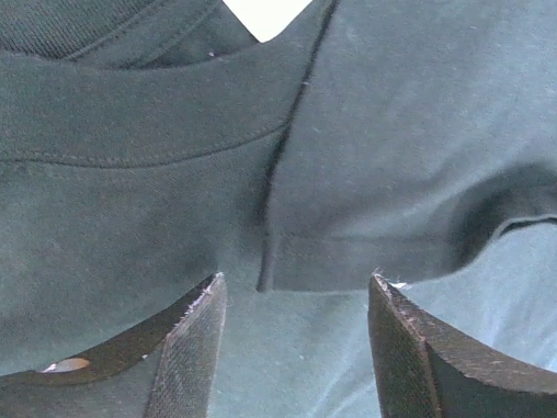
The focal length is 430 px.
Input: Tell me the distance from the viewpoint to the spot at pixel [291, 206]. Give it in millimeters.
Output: 155 millimeters
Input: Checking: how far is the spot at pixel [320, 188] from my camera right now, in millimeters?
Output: 156 millimeters
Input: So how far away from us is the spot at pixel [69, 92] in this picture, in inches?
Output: 4.3 inches
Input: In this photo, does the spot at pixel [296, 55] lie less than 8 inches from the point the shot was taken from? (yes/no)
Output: Yes
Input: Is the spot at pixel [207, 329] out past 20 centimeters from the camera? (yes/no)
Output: No
